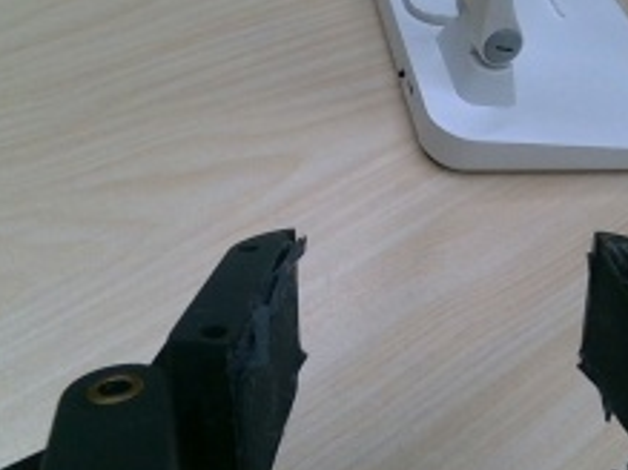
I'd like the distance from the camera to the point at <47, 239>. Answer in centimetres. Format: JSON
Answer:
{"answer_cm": 19.3}
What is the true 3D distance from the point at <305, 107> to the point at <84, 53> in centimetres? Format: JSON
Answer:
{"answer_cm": 9.0}
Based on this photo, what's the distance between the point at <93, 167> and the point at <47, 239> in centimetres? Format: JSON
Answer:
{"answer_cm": 3.2}
